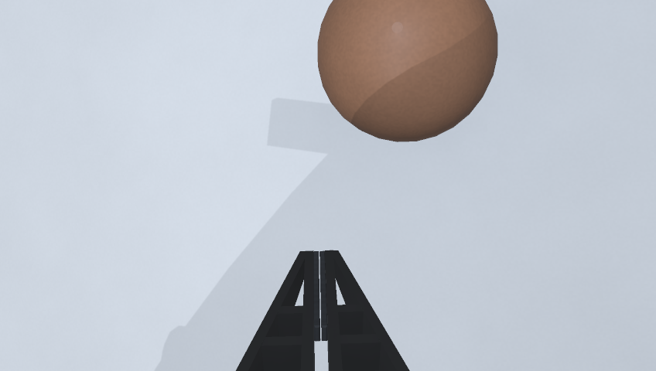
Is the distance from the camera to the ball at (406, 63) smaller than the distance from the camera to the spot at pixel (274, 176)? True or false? True
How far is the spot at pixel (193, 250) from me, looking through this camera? ~15.6 cm
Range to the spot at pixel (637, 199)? ~12.7 cm
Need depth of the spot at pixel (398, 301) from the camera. ~14.2 cm
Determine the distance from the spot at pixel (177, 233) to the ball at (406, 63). ~9.7 cm
